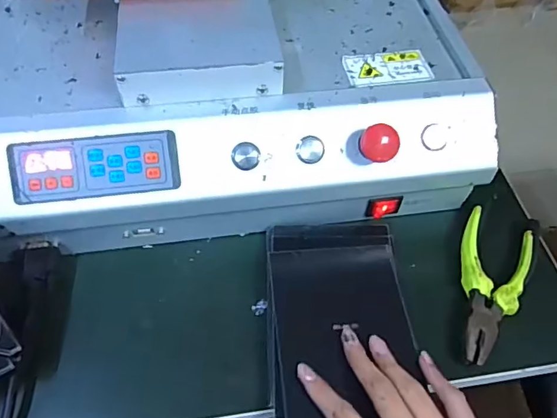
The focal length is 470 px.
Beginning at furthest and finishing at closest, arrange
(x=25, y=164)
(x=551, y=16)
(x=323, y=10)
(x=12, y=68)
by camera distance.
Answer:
1. (x=551, y=16)
2. (x=323, y=10)
3. (x=12, y=68)
4. (x=25, y=164)

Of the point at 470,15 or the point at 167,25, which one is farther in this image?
the point at 470,15

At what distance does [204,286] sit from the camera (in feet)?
1.316

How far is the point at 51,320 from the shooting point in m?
0.375

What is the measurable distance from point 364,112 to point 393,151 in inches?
1.48

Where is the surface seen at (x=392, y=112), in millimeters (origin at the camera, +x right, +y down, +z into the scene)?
(88, -74, 365)

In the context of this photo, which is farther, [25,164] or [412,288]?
[412,288]

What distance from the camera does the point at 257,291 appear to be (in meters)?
0.395

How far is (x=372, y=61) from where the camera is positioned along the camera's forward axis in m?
0.394

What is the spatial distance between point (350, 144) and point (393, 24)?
141 millimetres

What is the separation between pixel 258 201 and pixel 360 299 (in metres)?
0.112

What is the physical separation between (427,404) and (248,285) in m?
0.166

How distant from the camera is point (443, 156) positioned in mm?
373

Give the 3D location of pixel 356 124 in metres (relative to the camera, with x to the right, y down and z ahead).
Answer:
(0.060, -0.065, 0.364)

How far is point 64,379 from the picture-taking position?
359 mm

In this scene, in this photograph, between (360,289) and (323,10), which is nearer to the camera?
(360,289)

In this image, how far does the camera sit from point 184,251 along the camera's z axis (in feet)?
1.378

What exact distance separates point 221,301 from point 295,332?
0.071 meters

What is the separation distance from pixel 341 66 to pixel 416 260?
18.2 centimetres

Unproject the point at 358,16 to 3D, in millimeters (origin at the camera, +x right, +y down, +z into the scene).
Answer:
(73, -176, 434)

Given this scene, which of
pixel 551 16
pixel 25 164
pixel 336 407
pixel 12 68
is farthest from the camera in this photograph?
pixel 551 16

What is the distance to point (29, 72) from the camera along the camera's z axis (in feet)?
1.234

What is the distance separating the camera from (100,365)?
0.369 meters
